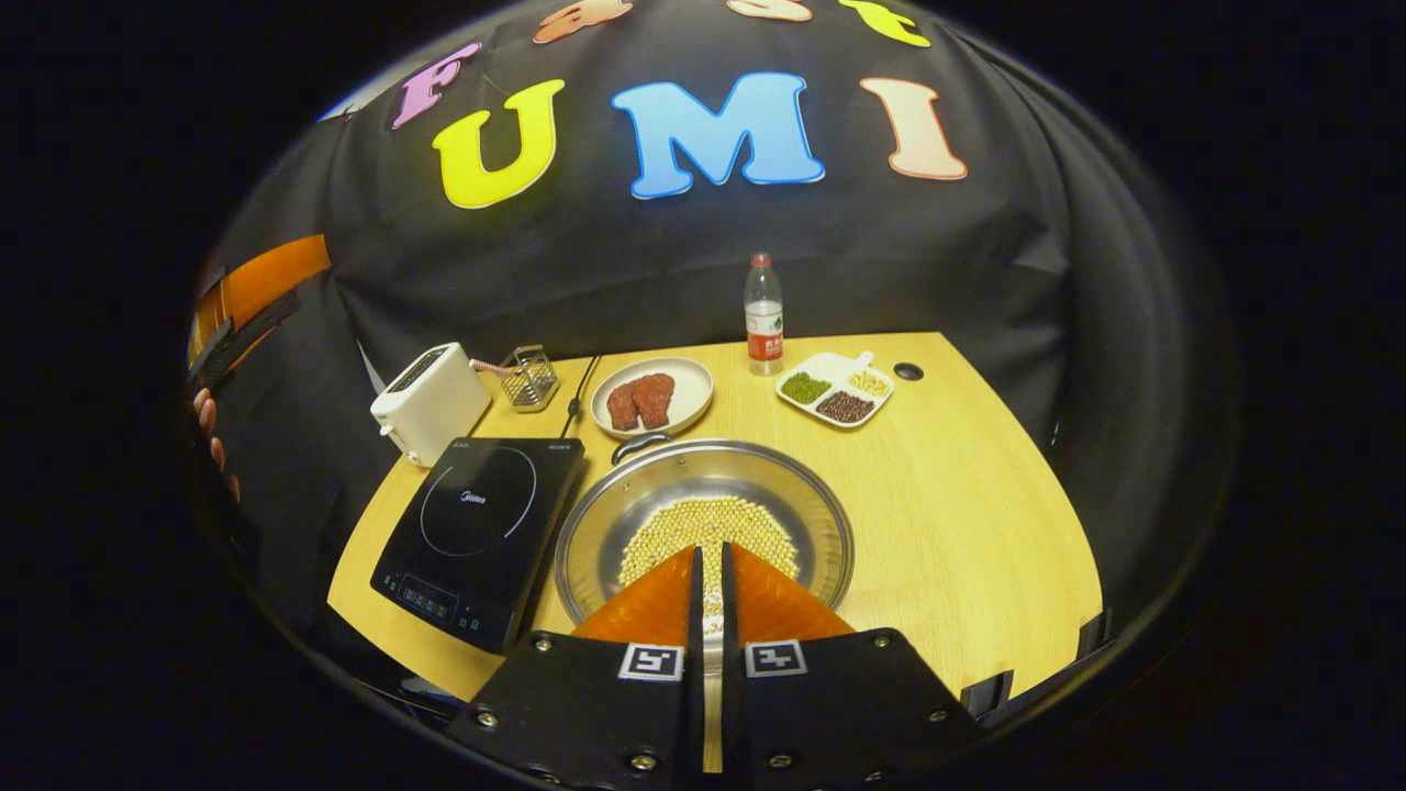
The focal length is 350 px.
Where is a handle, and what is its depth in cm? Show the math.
Pixel: (642, 441)
Edges: (611, 457), (666, 432)
Size in pixels = sqrt((666 - 611)^2 + (457 - 432)^2) = 60 px
Physical size ≈ 8.4 cm
Distance from the camera = focal length * physical size / size in pixels = 350 * 8.4 / 60 = 49.0 cm
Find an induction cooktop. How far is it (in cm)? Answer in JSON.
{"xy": [461, 575], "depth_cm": 26.9}
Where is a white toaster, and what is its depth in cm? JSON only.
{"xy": [426, 410], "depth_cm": 44.6}
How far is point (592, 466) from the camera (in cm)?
48.4
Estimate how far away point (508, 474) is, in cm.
39.8
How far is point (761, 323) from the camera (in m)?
0.535
